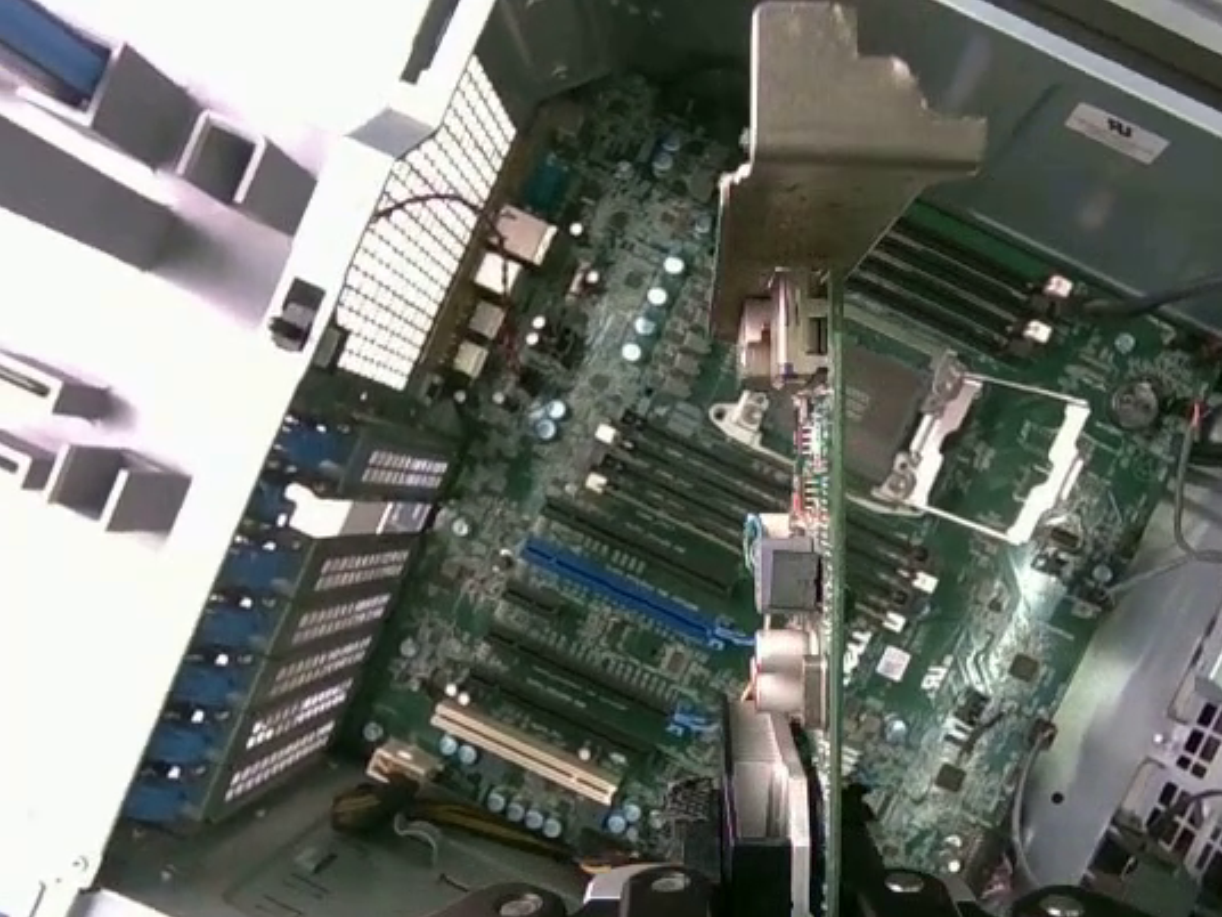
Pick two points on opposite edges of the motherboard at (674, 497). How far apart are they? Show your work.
True size: about 29.6 cm
Opposite edges: (451, 401), (1073, 669)
Apparent size = sqrt((1073 - 451)^2 + (669 - 401)^2) = 677 px
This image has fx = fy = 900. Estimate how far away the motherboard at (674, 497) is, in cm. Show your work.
Distance from the camera = focal length * true size / apparent size = 900 * 29.6 / 677 = 39.4 cm
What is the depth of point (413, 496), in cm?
35.7
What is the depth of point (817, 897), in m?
0.120
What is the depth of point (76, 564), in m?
0.416
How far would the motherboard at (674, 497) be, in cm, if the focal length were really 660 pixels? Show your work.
Distance from the camera = focal length * true size / apparent size = 660 * 29.6 / 677 = 28.9 cm
